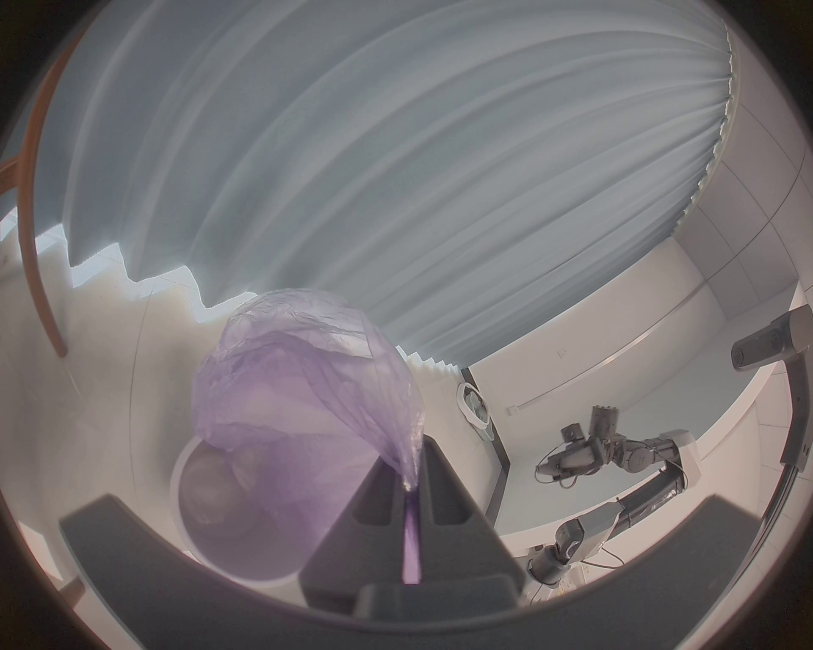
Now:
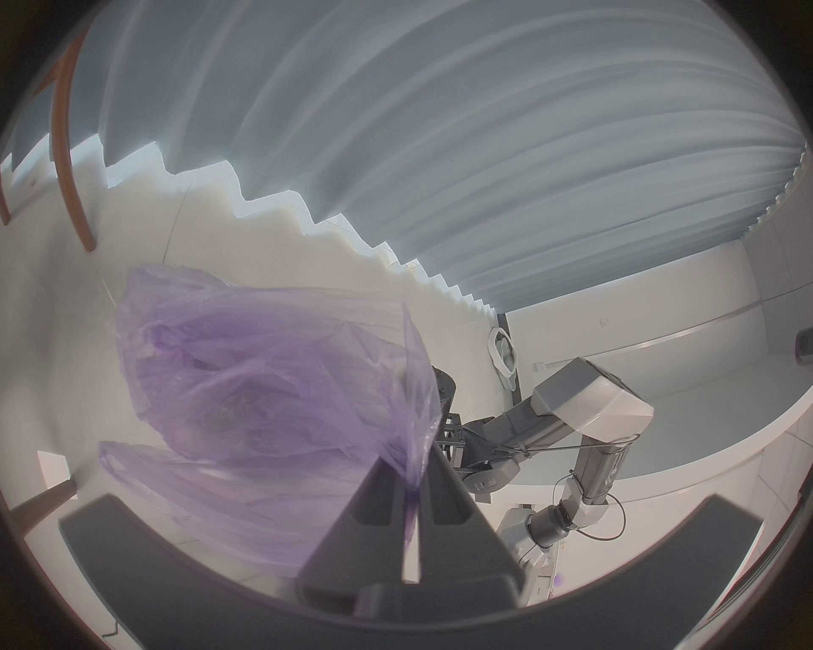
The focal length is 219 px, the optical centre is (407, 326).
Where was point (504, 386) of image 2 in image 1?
[482, 438]
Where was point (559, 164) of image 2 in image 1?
[489, 235]
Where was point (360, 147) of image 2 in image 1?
[309, 251]
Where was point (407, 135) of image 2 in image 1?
[349, 239]
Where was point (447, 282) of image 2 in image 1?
[406, 351]
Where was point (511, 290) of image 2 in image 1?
[469, 346]
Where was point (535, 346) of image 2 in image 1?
[504, 391]
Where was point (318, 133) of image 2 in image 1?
[269, 242]
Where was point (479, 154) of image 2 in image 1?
[416, 243]
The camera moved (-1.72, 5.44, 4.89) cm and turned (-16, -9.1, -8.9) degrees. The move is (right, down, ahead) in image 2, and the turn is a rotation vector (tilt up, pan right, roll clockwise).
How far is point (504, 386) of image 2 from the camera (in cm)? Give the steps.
In image 1: (482, 438)
Lens distortion: too large to triangulate
Depth ≈ 165.9 cm
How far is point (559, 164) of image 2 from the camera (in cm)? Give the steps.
In image 1: (489, 235)
Lens distortion: too large to triangulate
Depth ≈ 45.9 cm
